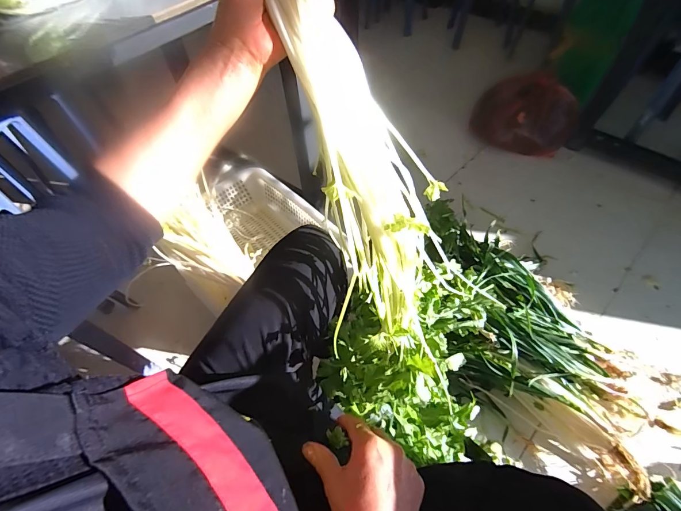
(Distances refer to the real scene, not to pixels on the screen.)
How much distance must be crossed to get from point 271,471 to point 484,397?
0.688 m

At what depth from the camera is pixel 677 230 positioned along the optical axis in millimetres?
1085

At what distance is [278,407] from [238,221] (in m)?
0.691

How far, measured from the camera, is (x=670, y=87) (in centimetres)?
130.7

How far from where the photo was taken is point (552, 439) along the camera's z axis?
2.478 feet

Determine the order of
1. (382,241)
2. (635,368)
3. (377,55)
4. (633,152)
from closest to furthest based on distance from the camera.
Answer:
(382,241) → (635,368) → (633,152) → (377,55)

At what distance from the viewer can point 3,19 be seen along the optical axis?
0.429 m

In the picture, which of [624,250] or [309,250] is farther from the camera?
[624,250]

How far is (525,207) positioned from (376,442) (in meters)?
1.091

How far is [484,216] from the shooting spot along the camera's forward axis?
1161 millimetres

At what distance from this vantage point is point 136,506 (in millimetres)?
179

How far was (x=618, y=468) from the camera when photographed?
719mm

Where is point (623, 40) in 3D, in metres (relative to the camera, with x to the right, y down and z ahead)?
(0.873, -0.664, 1.083)

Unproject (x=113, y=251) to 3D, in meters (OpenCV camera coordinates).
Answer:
(-0.205, -0.004, 0.317)

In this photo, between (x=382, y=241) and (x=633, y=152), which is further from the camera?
(x=633, y=152)

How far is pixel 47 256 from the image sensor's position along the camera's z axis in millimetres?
254

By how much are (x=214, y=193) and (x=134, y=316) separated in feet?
1.466

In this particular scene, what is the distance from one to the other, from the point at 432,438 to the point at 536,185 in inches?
36.34

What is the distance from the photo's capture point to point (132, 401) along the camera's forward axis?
24.8 cm

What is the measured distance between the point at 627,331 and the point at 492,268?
1.313ft

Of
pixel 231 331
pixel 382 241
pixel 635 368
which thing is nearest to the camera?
pixel 382 241

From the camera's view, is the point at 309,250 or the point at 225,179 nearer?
the point at 309,250

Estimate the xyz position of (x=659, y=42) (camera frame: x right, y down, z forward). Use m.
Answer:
(1.165, -0.779, 1.281)
